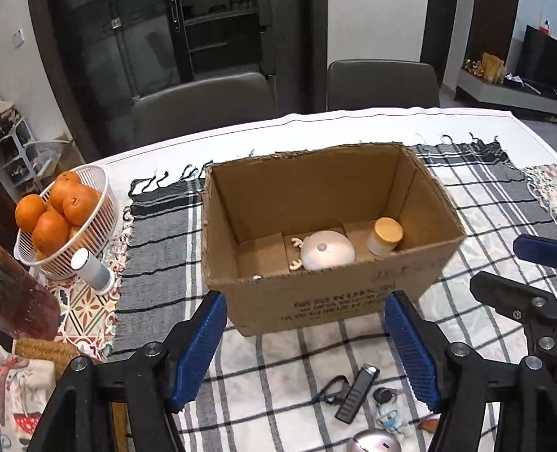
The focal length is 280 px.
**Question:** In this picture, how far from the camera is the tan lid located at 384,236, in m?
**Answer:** 0.331 m

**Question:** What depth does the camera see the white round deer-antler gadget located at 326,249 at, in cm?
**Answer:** 34.2 cm

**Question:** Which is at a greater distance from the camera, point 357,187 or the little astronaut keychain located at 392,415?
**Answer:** point 357,187

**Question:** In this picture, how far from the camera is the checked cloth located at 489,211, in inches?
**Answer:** 15.7 in

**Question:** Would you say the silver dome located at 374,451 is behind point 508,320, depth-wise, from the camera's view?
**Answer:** no

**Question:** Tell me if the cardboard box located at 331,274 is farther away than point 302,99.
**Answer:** no

